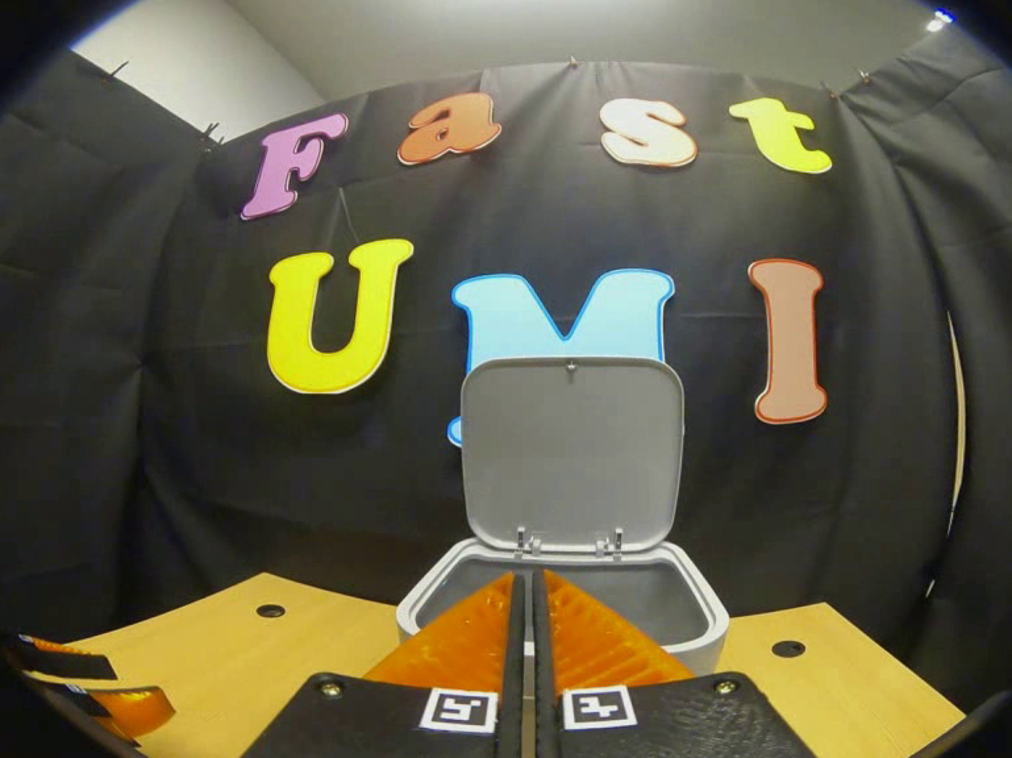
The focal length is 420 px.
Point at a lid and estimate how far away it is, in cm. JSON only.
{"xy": [571, 419], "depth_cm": 34.9}
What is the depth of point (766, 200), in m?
0.58
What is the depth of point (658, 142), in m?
0.62
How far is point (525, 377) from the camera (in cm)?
34.5
